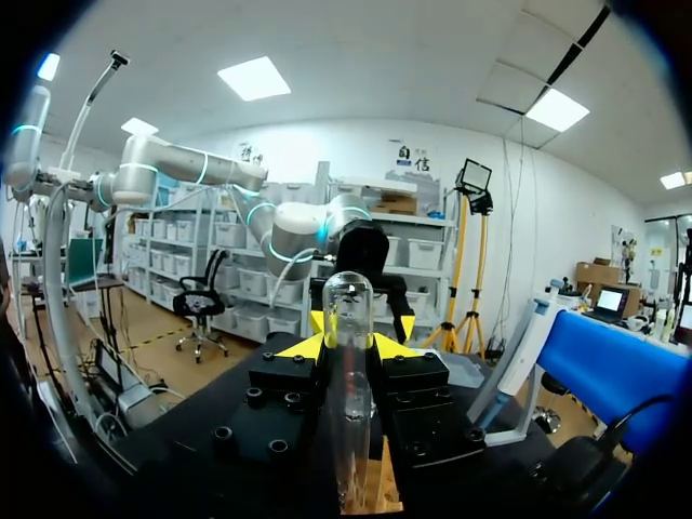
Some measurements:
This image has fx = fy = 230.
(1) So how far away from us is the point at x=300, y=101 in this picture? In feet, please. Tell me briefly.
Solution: About 6.9 feet from the camera.
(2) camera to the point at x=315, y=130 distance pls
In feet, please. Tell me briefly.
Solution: The depth is 8.0 feet.
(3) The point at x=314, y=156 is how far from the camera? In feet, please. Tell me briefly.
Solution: Estimated at 8.0 feet.
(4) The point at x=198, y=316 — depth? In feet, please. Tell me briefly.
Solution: About 4.8 feet from the camera.
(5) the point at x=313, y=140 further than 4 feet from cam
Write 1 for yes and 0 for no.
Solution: 1
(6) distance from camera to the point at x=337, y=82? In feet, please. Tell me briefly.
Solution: Roughly 5.8 feet.
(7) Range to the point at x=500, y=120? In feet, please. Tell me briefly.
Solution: Roughly 5.9 feet.
